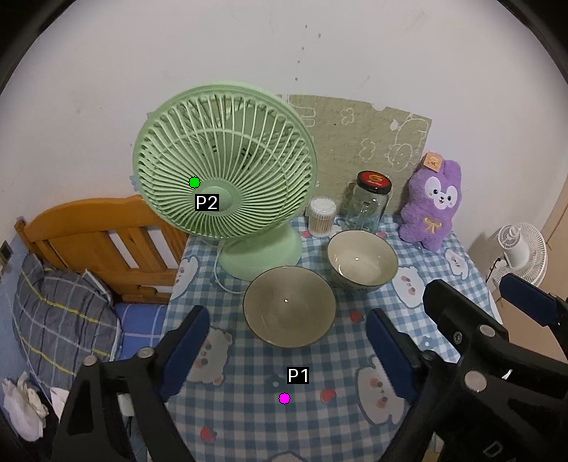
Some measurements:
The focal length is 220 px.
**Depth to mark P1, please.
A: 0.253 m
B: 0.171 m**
A

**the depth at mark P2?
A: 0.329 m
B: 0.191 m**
B

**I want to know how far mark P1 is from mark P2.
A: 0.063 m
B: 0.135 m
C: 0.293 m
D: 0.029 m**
C

